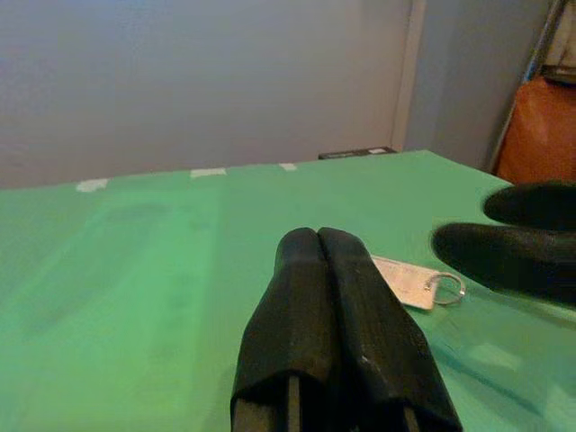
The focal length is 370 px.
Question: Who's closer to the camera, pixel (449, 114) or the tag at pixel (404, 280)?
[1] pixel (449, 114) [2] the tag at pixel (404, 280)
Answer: [2] the tag at pixel (404, 280)

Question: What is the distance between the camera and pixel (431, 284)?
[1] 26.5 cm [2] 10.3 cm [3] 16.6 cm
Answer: [1] 26.5 cm

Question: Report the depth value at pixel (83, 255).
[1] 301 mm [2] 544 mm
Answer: [1] 301 mm

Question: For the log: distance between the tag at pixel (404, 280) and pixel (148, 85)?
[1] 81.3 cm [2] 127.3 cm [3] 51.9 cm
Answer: [3] 51.9 cm

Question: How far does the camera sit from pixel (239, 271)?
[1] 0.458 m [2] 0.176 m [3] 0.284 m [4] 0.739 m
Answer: [3] 0.284 m

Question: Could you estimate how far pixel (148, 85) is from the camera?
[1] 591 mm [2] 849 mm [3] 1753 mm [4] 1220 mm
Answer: [1] 591 mm

